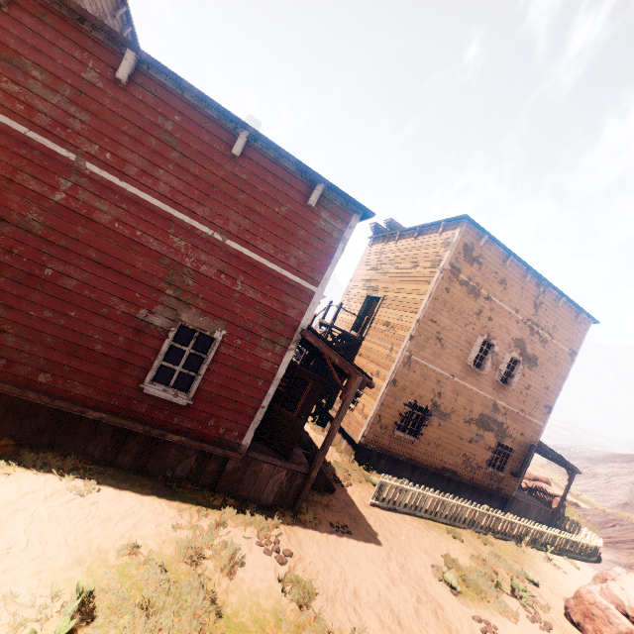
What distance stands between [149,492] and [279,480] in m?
2.76

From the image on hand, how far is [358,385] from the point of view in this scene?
7656 millimetres

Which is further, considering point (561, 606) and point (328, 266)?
point (561, 606)

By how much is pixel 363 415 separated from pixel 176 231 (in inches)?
407

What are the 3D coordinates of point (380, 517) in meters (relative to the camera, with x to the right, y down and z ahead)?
(1.93, 6.07, 9.59)

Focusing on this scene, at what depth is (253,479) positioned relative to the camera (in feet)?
23.7

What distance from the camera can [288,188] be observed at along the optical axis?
264 inches

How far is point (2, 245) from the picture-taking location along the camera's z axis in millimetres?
5238

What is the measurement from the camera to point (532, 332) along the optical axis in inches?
605

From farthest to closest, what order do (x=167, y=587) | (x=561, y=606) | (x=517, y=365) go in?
(x=517, y=365)
(x=561, y=606)
(x=167, y=587)

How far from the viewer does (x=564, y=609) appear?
941 cm

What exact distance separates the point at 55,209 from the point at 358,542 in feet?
30.9

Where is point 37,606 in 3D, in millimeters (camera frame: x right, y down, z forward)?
(-3148, 3260, 3566)

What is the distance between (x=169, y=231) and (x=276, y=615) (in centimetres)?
666

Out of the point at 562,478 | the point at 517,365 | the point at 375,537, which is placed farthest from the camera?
the point at 562,478

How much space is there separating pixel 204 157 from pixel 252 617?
7680 millimetres

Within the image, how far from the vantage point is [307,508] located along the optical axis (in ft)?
26.6

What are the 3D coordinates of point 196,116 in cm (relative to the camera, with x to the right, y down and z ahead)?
(-226, -377, 596)

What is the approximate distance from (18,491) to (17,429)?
1.38 m

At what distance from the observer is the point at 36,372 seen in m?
5.61

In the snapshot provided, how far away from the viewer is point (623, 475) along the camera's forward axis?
4400 cm

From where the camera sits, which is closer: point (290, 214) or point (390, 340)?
point (290, 214)
